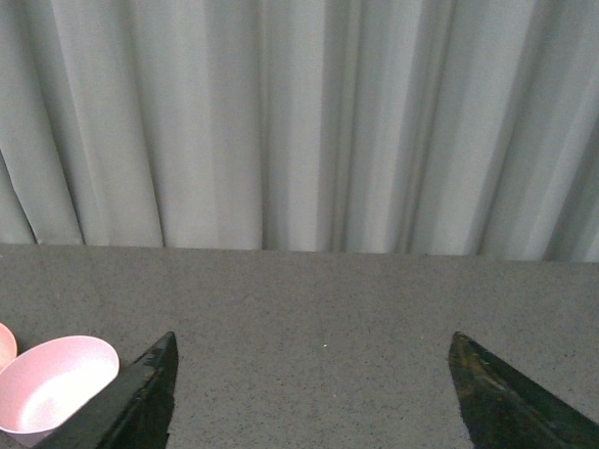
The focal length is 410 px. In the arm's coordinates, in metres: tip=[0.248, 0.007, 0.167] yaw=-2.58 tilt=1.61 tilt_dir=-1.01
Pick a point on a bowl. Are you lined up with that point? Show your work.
Bowl: at (54, 377)
Spot straight below the gripper: below the image
Error right in the image ≈ -0.254 m
Error up in the image ≈ 0.247 m
Image right, in the arm's axes = (cos(yaw), sin(yaw)) = (cos(-2.58), sin(-2.58)) = (-0.846, -0.533)
Image up, in the arm's axes = (-sin(yaw), cos(yaw)) = (0.533, -0.846)
Move = error right × image right + error up × image up = -0.254 × (-0.846, -0.533) + 0.247 × (0.533, -0.846) = (0.347, -0.074) m
Target = tip + move = (0.248, 0.007) + (0.347, -0.074) = (0.595, -0.067) m
Length of the move = √(0.347² + (-0.074)²) = 0.355 m
Lined up (within 0.02 m)? 0.355 ≥ 0.02, so no
